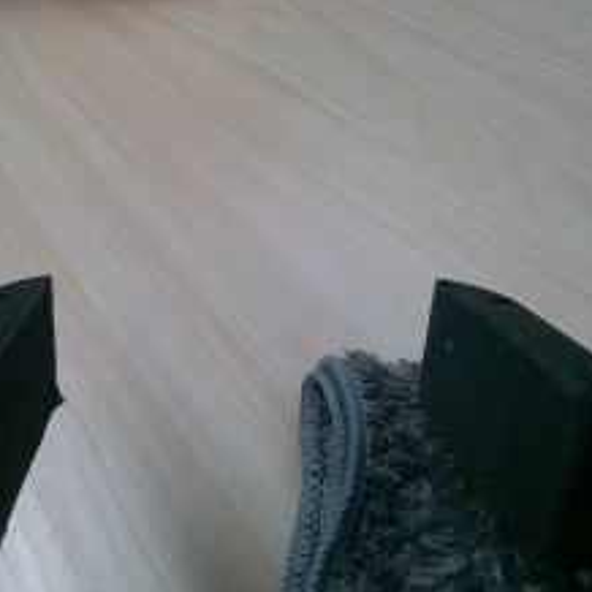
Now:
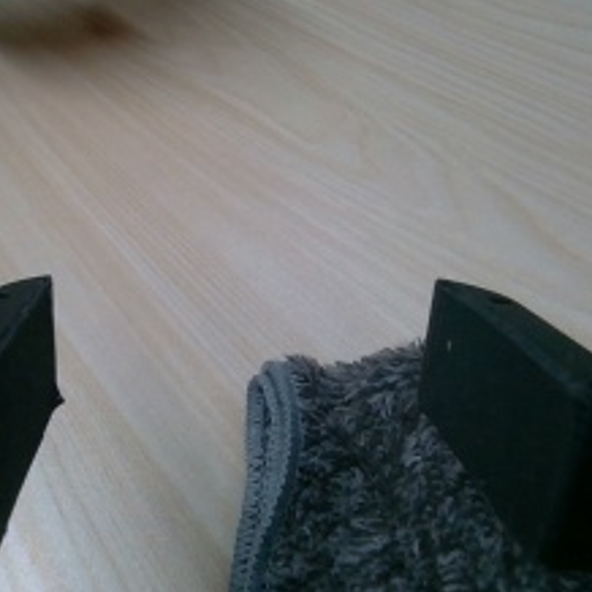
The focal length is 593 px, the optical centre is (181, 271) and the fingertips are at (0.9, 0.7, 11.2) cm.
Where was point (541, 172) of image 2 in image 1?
out of view
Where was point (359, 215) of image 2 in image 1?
[419, 200]
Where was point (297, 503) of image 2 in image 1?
[362, 517]
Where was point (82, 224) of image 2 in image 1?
[120, 200]
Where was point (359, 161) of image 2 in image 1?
[419, 142]
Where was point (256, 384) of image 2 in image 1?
[313, 381]
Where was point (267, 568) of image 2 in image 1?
[329, 587]
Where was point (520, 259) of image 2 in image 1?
out of view
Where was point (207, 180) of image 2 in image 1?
[254, 158]
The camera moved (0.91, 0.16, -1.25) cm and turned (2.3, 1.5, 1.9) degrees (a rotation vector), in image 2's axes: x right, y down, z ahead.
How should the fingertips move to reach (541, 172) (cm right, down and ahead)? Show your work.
Match in image 1: out of view, so can't triangulate
Depth by eye ≈ 20.9 cm
Right of the camera = (x − centre x) × depth ÷ focal length = (541 − 181) × 20.9 ÷ 593 = 12.7 cm
Down from the camera = (y − centre y) × depth ÷ focal length = (172 − 271) × 20.9 ÷ 593 = -3.5 cm
Offset = (right, down, depth) − fingertips = (12.7, -3.5, 20.9) − (0.9, 0.7, 11.2) = (11.8, -4.2, 9.7) cm
Between the fingers? no
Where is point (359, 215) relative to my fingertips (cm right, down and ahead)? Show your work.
Match in image 1: (419, 200)
Lens distortion: small
With the camera's turn undone = (419, 200) rotated by (-2.3, -1.5, -1.9) degrees = (398, 217)
Disparity in x = 398 − 359 = 39 px
Pixels from centre = 398 − 181 = 217 px
Depth = (focal length × move right − pixels from centre × move ahead) ÷ disparity = (593 × 0.91 − 217 × (-1.25)) ÷ 39 = (539.63 − (-271.25)) ÷ 39 = 810.88 ÷ 39 = 20.8 cm
Right of the camera = (x − centre x) × depth ÷ focal length = (359 − 181) × 20.8 ÷ 593 = 6.2 cm
Down from the camera = (y − centre y) × depth ÷ focal length = (215 − 271) × 20.8 ÷ 593 = -2.0 cm
Offset = (right, down, depth) − fingertips = (6.2, -2.0, 20.8) − (0.9, 0.7, 11.2) = (5.3, -2.7, 9.6) cm
Between the fingers? no
